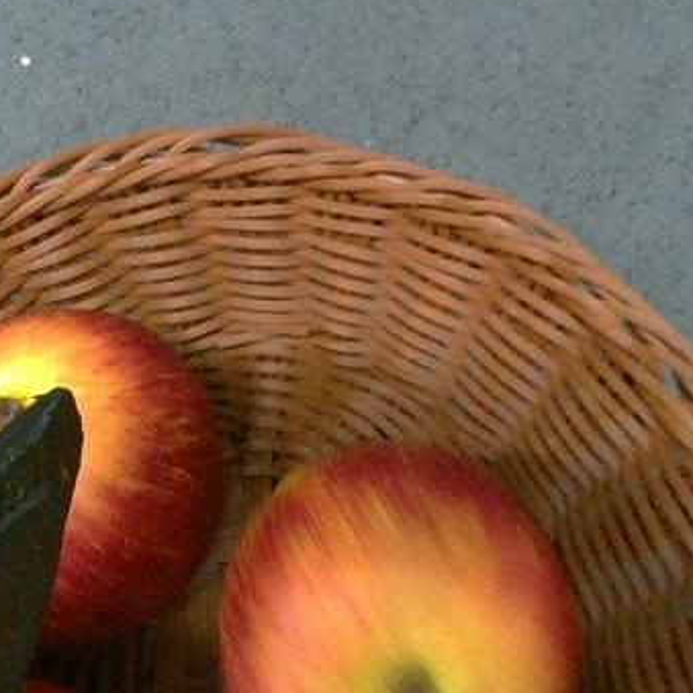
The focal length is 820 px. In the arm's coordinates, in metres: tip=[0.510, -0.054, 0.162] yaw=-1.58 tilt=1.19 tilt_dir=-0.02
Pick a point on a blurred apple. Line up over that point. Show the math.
Blurred apple: at (397, 585)
Going straight down, the gripper lands at: (370, 534)
Offset right in the image ≈ 0.004 m
Offset up in the image ≈ -0.009 m
Image right, in the arm's axes = (cos(yaw), sin(yaw)) = (cos(-1.58), sin(-1.58)) = (-0.009, -1.000)
Image up, in the arm's axes = (-sin(yaw), cos(yaw)) = (1.000, -0.009)
Move = offset right × image right + offset up × image up = 0.004 × (-0.009, -1.000) + (-0.009) × (1.000, -0.009) = (-0.009, -0.004) m
Goal = tip + move = (0.510, -0.054) + (-0.009, -0.004) = (0.501, -0.058) m
Length of the move = √((-0.009)² + (-0.004)²) = 0.010 m
Lined up before moving (within 0.02 m)? 0.010 < 0.02, so yes
